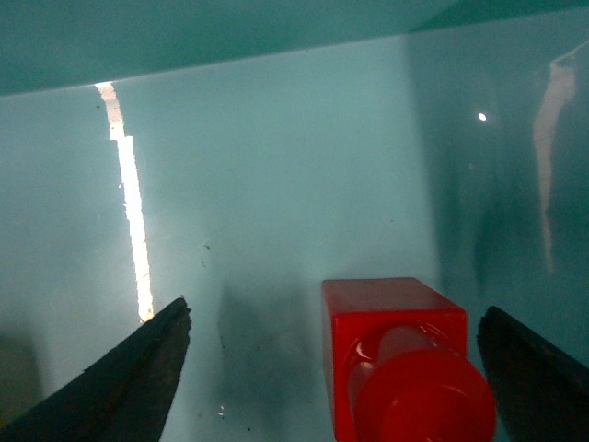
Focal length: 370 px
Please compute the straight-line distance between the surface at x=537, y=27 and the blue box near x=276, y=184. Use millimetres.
97mm
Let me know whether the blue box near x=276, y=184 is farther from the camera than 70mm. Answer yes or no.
yes
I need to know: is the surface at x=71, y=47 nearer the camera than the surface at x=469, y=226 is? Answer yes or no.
yes
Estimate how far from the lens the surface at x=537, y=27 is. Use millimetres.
116mm
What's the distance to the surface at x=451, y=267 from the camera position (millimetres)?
120mm
